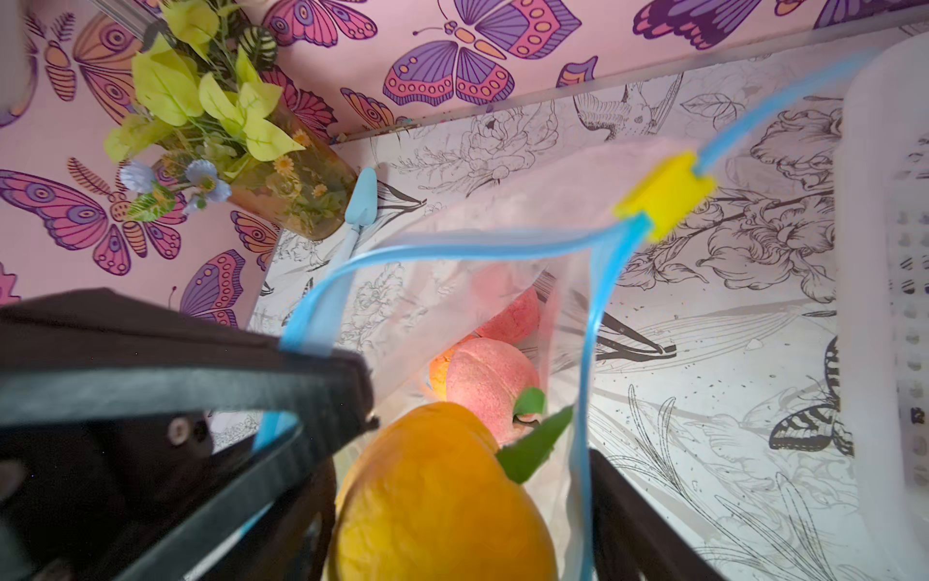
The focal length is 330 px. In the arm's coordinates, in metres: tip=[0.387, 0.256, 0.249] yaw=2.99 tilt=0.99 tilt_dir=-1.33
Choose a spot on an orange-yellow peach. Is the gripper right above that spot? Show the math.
Orange-yellow peach: pixel (443, 498)
Going straight down, the gripper lands at: (458, 471)
Gap right in the image ≈ 0.007 m, after correcting for the viewing angle (in raw pixels, the point is left of the landing spot)
Gap up in the image ≈ -0.004 m
Image right, in the arm's axes = (cos(yaw), sin(yaw)) = (cos(2.99), sin(2.99)) = (-0.989, 0.151)
Image up, in the arm's axes = (-sin(yaw), cos(yaw)) = (-0.151, -0.989)
Move = gap right × image right + gap up × image up = 0.007 × (-0.989, 0.151) + (-0.004) × (-0.151, -0.989) = (-0.006, 0.005) m
Target = tip + move = (0.387, 0.256) + (-0.006, 0.005) = (0.381, 0.261) m
Length of the move = √((-0.006)² + 0.005²) = 0.008 m
Lined up (within 0.02 m)? 0.008 < 0.02, so yes
